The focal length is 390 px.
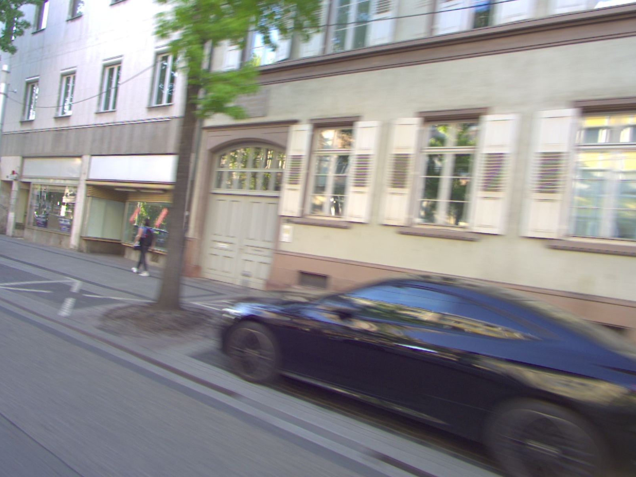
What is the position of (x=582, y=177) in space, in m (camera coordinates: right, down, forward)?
(5.23, -1.15, 8.05)

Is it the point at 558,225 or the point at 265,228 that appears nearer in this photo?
the point at 558,225

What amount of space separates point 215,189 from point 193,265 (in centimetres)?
242

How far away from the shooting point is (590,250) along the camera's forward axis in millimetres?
7203

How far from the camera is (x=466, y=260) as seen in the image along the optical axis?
27.1 ft

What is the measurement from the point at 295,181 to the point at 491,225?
4.86m

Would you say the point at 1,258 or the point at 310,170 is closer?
the point at 310,170

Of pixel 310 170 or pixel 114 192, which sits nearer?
pixel 310 170

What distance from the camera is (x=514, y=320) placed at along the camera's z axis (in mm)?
3363

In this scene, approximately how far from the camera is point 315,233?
33.0 ft

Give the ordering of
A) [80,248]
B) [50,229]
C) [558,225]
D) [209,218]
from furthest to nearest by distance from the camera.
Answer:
[50,229]
[80,248]
[209,218]
[558,225]

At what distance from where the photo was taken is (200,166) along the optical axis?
40.3ft

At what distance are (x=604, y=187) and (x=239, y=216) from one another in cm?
879

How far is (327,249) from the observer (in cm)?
983

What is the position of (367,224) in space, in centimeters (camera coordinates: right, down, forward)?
(116, -31, 934)

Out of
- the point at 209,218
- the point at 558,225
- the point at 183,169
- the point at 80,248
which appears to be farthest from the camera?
the point at 80,248

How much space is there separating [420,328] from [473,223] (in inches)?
156

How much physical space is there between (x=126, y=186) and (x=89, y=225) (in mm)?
3129

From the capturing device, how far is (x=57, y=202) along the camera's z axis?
19839 mm

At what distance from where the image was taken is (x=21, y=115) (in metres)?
18.6

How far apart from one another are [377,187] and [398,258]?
5.56 ft

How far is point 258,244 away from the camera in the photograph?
11.3m

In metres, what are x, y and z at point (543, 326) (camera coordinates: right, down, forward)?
(1.89, 0.71, 3.36)
